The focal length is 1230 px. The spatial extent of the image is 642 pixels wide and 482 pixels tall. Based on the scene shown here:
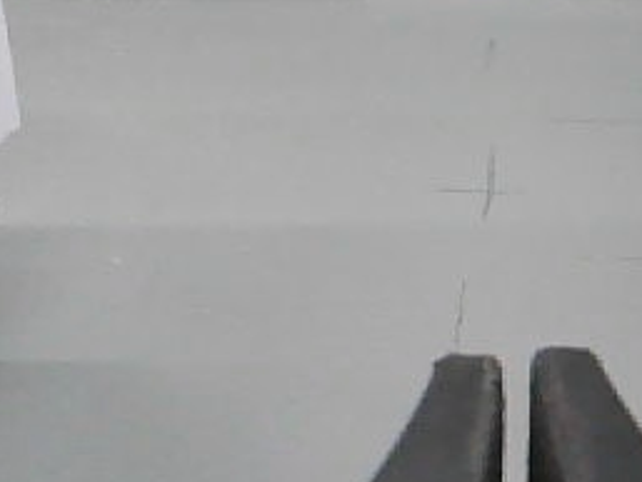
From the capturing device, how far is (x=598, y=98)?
115.86 inches

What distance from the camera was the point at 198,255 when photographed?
231.6 centimetres

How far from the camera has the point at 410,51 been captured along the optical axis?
131.80 inches

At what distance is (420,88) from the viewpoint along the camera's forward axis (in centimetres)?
307.6

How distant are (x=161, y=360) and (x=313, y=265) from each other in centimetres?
36.4

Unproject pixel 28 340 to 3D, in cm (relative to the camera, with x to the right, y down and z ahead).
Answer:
(-45.6, 15.4, 208.7)

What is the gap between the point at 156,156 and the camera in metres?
2.760

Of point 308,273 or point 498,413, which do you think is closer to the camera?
point 498,413

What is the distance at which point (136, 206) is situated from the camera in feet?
8.279

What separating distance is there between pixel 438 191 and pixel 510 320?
0.538m

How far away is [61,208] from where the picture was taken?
2.534 metres

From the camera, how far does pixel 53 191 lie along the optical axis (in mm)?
2626

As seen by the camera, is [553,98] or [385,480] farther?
[553,98]

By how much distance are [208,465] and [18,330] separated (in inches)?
20.38

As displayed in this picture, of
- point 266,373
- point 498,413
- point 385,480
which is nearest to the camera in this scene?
point 385,480

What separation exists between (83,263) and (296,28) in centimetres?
146.5

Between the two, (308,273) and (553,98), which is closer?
(308,273)

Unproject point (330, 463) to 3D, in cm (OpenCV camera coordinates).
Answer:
(1.6, 29.9, 172.5)

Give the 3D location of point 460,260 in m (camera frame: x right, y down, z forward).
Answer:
(0.250, 0.038, 2.230)

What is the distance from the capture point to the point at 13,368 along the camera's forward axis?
6.605ft

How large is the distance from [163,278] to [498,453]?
2.149 meters

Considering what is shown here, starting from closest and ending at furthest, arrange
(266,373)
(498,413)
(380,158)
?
(498,413) → (266,373) → (380,158)

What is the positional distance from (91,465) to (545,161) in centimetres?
124.0
